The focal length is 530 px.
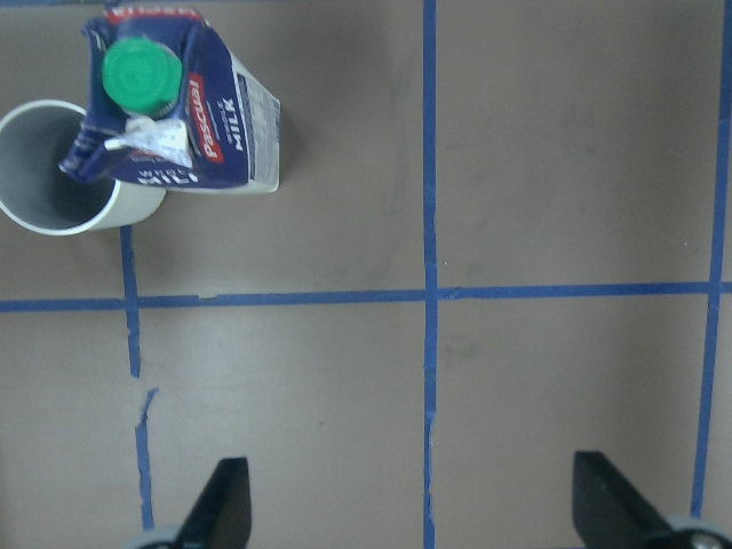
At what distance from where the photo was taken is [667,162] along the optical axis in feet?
1.40

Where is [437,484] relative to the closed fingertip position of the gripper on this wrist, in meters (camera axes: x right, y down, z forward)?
(0.048, 0.125, 0.303)

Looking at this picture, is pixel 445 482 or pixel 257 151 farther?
pixel 445 482

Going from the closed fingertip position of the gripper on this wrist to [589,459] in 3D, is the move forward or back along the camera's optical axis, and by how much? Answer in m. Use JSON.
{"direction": "back", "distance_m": 0.021}

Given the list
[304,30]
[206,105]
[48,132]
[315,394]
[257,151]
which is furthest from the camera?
[315,394]

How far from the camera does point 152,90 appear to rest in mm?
227

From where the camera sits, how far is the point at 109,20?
0.24 meters

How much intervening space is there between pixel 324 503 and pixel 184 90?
1.203 ft

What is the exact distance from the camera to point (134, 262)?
431 mm

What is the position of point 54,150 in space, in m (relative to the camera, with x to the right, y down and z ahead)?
(-0.224, -0.089, 0.378)

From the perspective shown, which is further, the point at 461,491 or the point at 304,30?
the point at 461,491

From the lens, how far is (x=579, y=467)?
142 mm

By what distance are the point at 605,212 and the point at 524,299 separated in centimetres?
9.6

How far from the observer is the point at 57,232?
0.33m

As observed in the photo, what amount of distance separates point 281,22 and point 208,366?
281mm

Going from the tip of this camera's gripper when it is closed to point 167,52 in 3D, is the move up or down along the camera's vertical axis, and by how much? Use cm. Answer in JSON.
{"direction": "up", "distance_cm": 15.4}

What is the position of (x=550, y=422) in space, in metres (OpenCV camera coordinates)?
(0.157, 0.127, 0.457)

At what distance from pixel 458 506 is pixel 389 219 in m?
0.26

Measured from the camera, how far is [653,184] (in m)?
0.43

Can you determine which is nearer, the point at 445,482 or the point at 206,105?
the point at 206,105

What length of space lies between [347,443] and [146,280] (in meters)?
0.21

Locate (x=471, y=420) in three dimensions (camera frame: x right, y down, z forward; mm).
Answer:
(88, 125, 455)

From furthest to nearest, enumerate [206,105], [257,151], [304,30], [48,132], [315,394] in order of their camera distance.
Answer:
[315,394]
[304,30]
[48,132]
[257,151]
[206,105]

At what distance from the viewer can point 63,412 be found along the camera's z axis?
0.45 m

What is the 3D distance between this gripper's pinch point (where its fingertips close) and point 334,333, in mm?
285

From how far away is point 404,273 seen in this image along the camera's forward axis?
0.44 metres

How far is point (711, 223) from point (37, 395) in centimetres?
57.9
